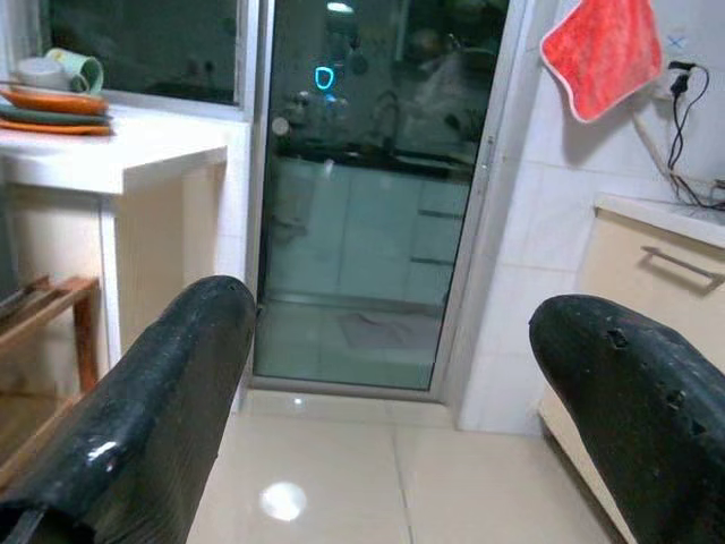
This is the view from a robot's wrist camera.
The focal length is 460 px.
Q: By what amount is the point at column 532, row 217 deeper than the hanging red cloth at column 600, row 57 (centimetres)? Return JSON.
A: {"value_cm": 14.9}
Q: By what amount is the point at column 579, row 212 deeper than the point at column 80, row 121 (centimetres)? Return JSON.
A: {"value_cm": 26.5}
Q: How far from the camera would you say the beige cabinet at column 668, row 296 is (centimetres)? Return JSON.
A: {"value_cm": 86.6}
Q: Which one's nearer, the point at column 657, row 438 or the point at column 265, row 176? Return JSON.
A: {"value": "point at column 657, row 438"}
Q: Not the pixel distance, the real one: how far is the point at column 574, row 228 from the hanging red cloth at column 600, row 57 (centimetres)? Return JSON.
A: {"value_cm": 36.0}
